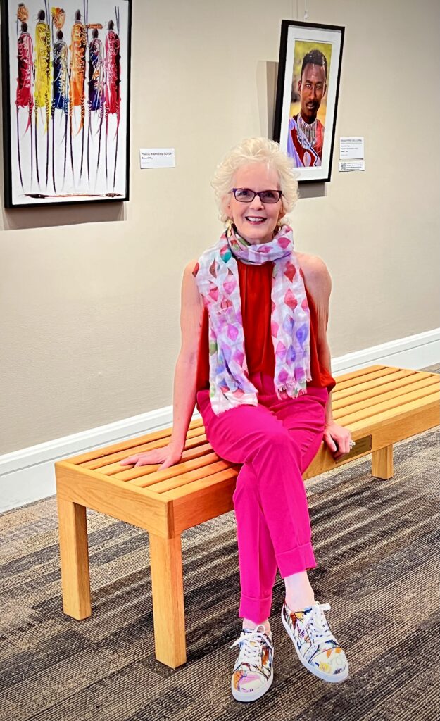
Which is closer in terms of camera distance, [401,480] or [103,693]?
[103,693]

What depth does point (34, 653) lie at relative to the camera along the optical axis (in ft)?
8.50

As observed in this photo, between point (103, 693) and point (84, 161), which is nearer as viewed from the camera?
point (103, 693)

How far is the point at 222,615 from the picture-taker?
9.08ft

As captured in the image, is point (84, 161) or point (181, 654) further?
point (84, 161)

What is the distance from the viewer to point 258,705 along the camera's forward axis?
7.50 feet

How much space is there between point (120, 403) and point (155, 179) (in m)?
1.07

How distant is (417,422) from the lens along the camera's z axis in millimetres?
3299

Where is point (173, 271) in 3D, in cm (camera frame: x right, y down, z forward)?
(-23, -44, 427)

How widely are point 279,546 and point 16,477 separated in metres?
1.71

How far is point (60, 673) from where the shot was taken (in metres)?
2.47

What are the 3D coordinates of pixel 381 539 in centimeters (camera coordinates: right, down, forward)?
(61, 68, 330)

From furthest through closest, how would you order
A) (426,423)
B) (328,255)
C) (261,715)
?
(328,255) → (426,423) → (261,715)

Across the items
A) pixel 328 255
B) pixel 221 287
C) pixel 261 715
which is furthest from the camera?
pixel 328 255

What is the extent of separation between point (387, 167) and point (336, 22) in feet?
3.27

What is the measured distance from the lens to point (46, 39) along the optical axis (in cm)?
348

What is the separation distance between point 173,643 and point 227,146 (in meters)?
2.71

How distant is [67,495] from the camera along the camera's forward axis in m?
2.75

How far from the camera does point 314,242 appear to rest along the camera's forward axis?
5.01 metres

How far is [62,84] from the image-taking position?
357 centimetres

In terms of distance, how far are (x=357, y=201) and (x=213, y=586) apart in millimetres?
3007

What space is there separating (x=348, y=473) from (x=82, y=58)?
216 centimetres

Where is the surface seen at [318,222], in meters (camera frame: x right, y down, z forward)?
(0.57, -0.79, 5.02)
